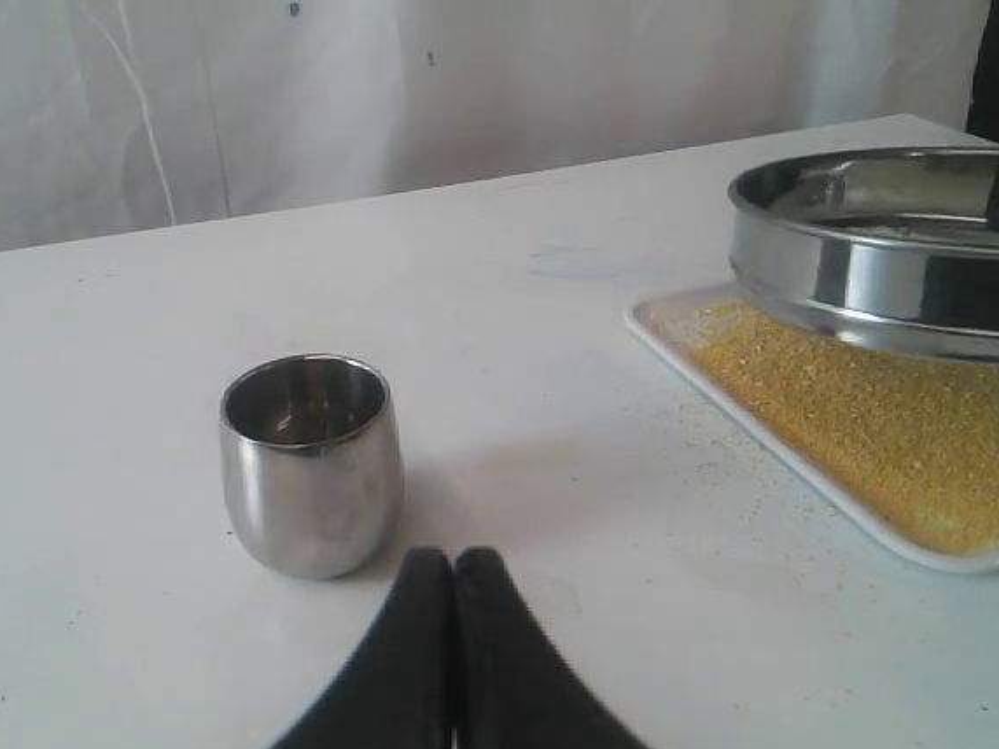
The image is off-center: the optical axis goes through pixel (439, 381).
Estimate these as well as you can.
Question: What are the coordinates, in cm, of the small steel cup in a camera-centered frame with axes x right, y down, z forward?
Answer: -4.7, 2.9, 31.2

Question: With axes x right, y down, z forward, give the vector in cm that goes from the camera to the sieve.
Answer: 15.0, -3.9, 30.8

